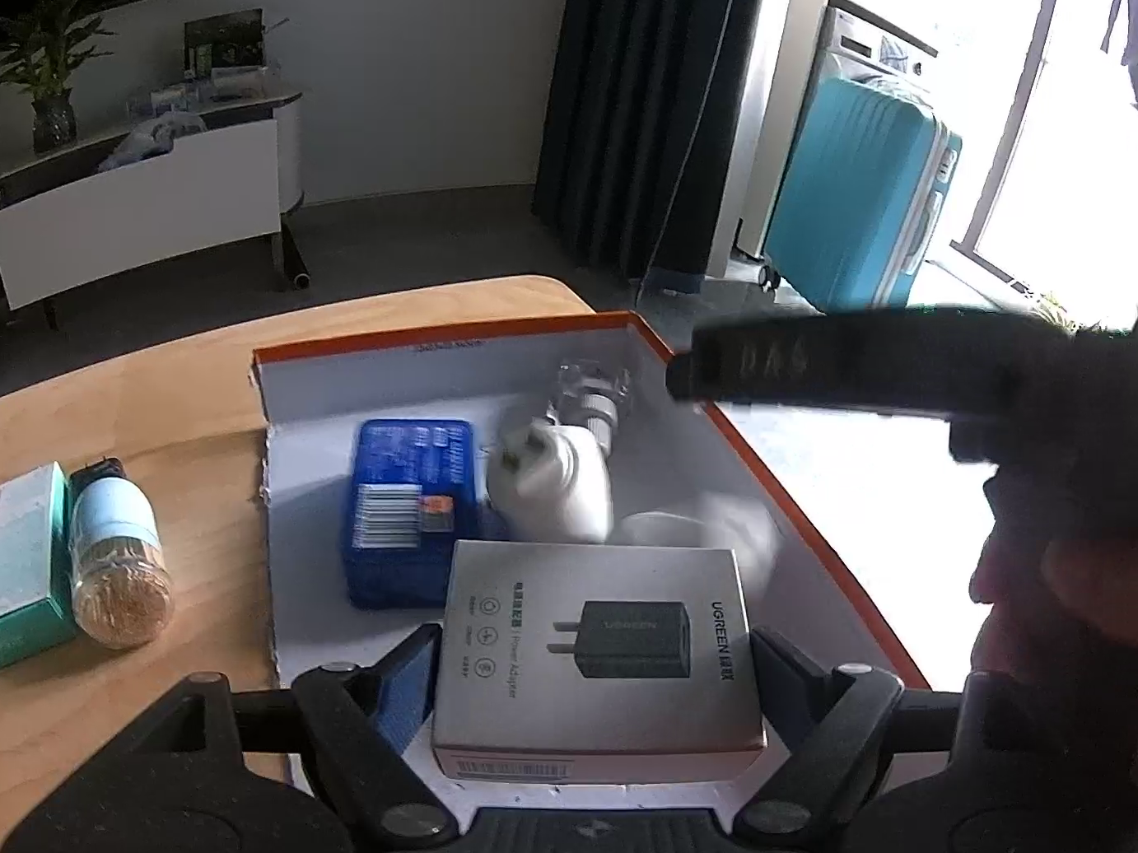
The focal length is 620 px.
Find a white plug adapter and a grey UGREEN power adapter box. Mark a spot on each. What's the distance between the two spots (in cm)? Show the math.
White plug adapter: pixel (557, 487), depth ≈ 23.5 cm
Grey UGREEN power adapter box: pixel (598, 659), depth ≈ 13.6 cm
Gap in the image plane ≈ 4.4 cm
Depth gap = 23.5 − 13.6 = 9.9 cm
Straight-line distance = √(gap in the image plane² + depth gap²) = √(4.4² + 9.9²) = 10.8 cm
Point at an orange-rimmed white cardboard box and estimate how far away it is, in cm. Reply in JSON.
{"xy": [808, 528], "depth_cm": 26.3}
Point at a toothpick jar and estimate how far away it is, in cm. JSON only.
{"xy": [116, 569], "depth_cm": 19.0}
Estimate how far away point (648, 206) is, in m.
1.22
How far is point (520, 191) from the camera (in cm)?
159.0
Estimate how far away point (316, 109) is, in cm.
117.2
